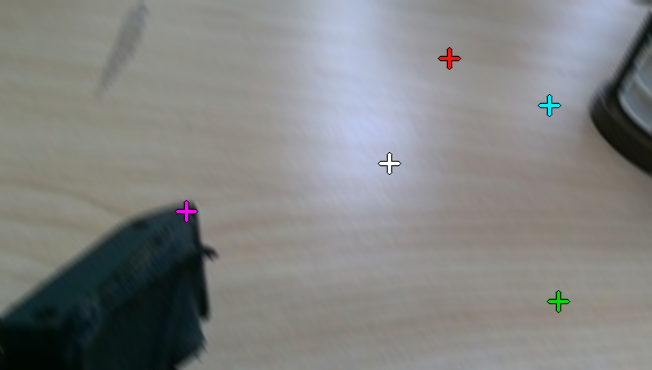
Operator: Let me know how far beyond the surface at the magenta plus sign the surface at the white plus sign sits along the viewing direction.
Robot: Looks like 4.8 inches.
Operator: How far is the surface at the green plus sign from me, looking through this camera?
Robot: Around 6.5 inches.
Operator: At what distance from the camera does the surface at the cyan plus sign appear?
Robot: It's roughly 11.1 inches from the lens.
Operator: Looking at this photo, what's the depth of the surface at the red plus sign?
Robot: Looks like 12.0 inches.
